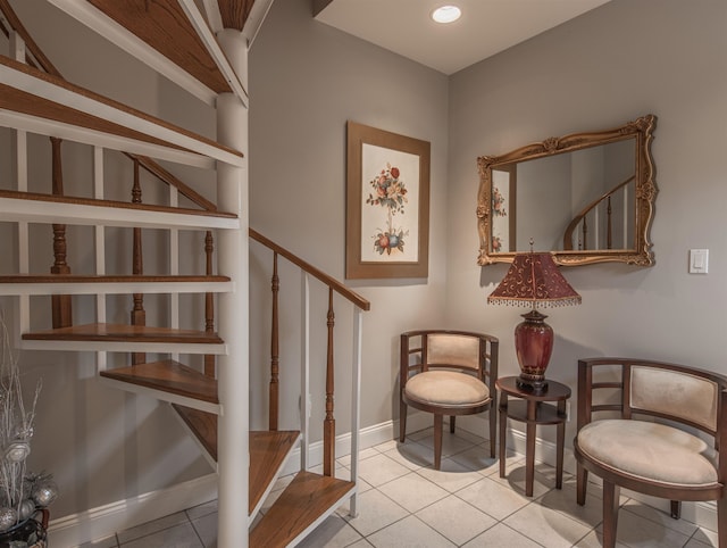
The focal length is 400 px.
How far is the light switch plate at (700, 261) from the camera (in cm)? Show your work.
Endpoints: (698, 248), (698, 274)
Physical size: about 11.9 cm
Size in pixels = 274 - 248 = 26 px
Depth = focal length * physical size / size in pixels = 400 * 11.9 / 26 = 183.1 cm
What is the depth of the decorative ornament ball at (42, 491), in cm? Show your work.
Endpoints: (44, 479), (44, 507)
Physical size: about 10.1 cm
Size in pixels = 507 - 479 = 28 px
Depth = focal length * physical size / size in pixels = 400 * 10.1 / 28 = 144.3 cm
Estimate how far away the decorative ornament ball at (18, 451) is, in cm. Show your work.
Endpoints: (4, 451), (30, 451)
Physical size: about 8.5 cm
Size in pixels = 30 - 4 = 26 px
Depth = focal length * physical size / size in pixels = 400 * 8.5 / 26 = 130.8 cm
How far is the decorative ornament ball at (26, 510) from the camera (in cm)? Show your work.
Endpoints: (26, 498), (26, 519)
Physical size: about 7.1 cm
Size in pixels = 519 - 498 = 21 px
Depth = focal length * physical size / size in pixels = 400 * 7.1 / 21 = 135.2 cm
